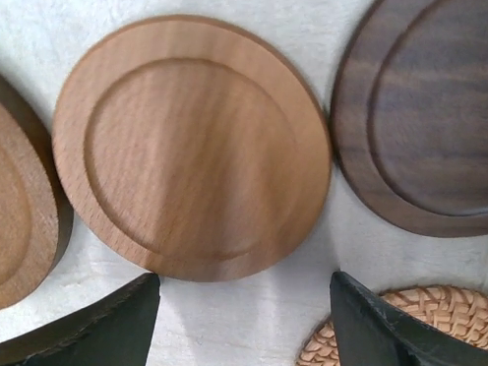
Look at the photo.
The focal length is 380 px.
the ringed brown coaster at 192,145 width, estimated: 9 centimeters.
